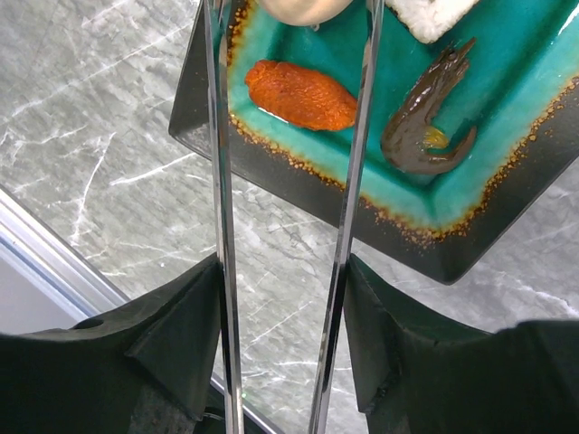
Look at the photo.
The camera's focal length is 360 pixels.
Q: between the spot at pixel (180, 140) and the spot at pixel (368, 412) which is further from camera
[A] the spot at pixel (368, 412) [B] the spot at pixel (180, 140)
A: B
Q: How far from the camera would you say the spot at pixel (402, 15) is?
[A] 3 in [B] 6 in
A: B
Q: What is the distance between the camera and the spot at pixel (407, 177)?
[A] 6 in [B] 13 in [C] 8 in
A: C
Q: What's the range from the camera to the spot at pixel (434, 405)?
[A] 2 in [B] 8 in [C] 3 in [D] 5 in
A: A
Q: Pick the nearer of the spot at pixel (197, 301) and the spot at pixel (219, 364).
[A] the spot at pixel (197, 301) [B] the spot at pixel (219, 364)
A: A
